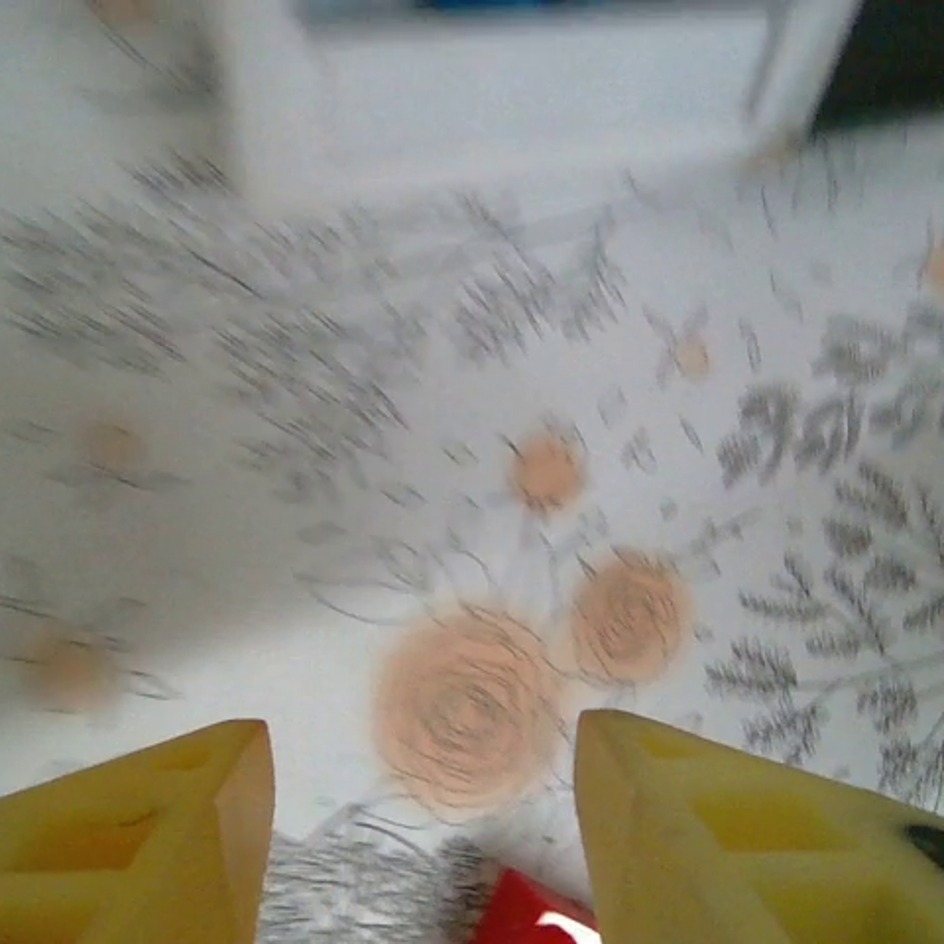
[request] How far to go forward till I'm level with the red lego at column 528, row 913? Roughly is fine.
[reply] 3 centimetres
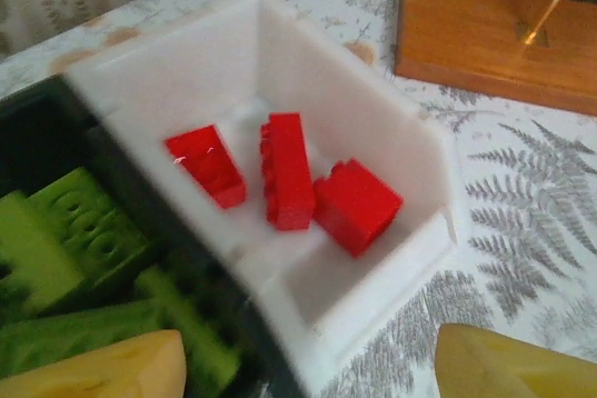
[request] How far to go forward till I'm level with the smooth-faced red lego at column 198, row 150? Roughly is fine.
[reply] 16 centimetres
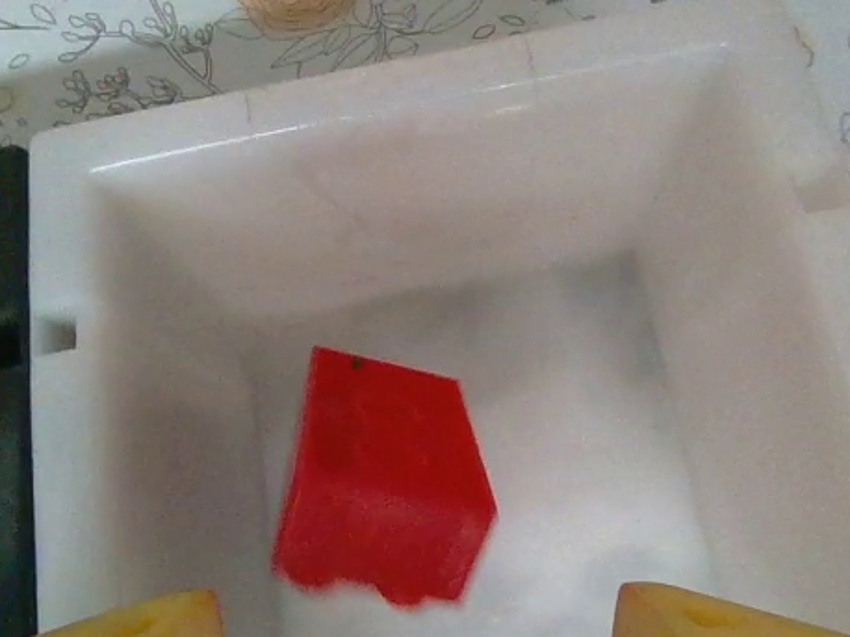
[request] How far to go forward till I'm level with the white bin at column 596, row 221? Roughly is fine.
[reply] 9 centimetres
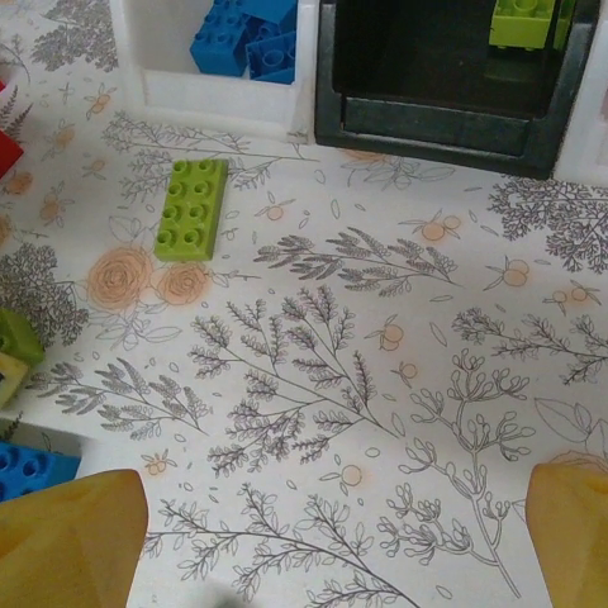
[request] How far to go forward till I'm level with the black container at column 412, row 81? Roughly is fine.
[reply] 26 centimetres
